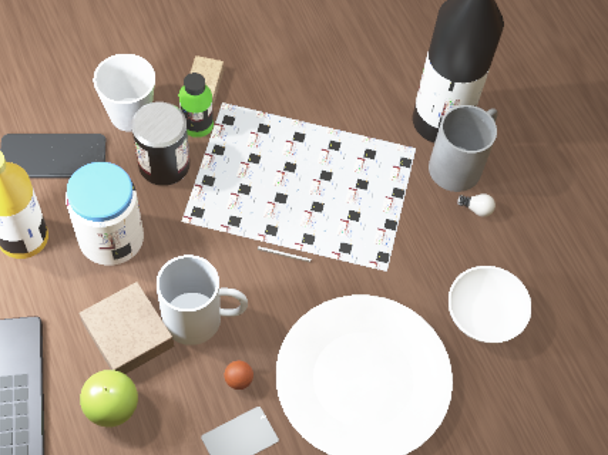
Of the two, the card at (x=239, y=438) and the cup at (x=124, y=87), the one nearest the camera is the card.
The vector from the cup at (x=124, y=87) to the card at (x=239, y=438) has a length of 0.55 metres.
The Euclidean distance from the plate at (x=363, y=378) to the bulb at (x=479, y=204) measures 0.31 metres.
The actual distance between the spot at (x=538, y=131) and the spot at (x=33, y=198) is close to 0.75 metres.
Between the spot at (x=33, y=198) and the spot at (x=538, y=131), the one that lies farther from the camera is the spot at (x=538, y=131).
